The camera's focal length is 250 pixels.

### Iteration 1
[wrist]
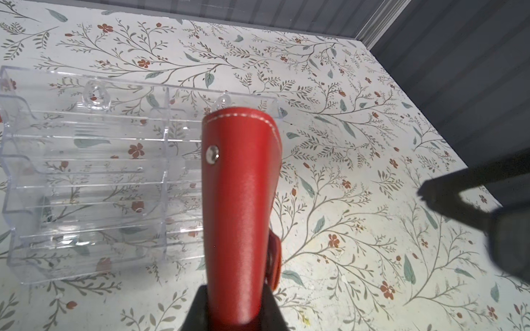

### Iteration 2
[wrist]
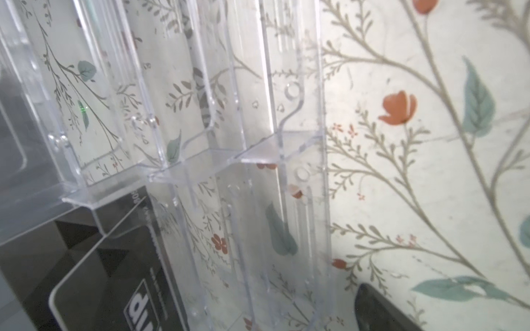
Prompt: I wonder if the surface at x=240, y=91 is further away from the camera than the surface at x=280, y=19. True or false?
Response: True

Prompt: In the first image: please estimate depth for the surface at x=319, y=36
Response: 58 cm

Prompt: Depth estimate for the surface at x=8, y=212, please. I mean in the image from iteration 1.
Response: 17 cm

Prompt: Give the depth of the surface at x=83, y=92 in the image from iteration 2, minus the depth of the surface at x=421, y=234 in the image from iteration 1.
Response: -19 cm

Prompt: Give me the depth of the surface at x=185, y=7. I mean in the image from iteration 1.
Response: 43 cm

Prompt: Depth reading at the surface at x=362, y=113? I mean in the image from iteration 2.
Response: 10 cm

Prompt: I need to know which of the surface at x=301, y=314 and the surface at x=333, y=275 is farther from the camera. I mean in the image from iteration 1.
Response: The surface at x=333, y=275

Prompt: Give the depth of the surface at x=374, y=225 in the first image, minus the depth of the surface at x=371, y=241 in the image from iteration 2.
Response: 23 cm

